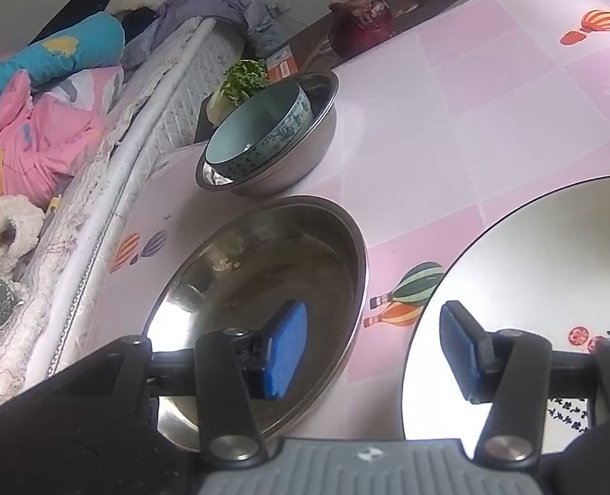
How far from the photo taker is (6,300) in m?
0.574

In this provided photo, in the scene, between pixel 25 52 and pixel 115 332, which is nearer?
pixel 115 332

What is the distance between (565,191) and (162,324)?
0.306 meters

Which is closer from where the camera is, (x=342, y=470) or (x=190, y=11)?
(x=342, y=470)

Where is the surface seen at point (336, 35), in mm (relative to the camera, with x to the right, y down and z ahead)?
(40, -309, 634)

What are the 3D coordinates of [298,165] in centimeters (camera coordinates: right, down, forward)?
(-0.6, -7.3, 41.6)

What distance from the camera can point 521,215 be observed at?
0.220 metres

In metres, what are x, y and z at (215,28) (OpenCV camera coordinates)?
(-0.325, -0.734, 1.449)

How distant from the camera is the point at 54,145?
3.027 feet

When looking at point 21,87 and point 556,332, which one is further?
point 21,87

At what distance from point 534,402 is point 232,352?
2.24 inches

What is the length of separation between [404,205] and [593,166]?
13.7 centimetres

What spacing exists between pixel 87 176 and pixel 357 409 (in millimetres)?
718

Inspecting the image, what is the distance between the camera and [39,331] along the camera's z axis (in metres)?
0.547

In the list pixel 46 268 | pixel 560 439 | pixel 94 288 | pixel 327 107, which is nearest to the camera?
pixel 560 439

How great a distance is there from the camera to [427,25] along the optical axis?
19.46 inches

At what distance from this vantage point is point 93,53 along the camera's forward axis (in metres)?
1.173

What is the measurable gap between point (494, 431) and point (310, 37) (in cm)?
92.9

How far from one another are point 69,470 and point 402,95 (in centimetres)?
43.3

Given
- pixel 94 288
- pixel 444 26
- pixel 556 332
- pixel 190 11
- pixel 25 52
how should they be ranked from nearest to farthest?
pixel 556 332 < pixel 444 26 < pixel 94 288 < pixel 25 52 < pixel 190 11

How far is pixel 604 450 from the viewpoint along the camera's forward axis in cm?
4.9

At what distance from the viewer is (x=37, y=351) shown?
1.756ft

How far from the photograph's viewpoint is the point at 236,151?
0.476m
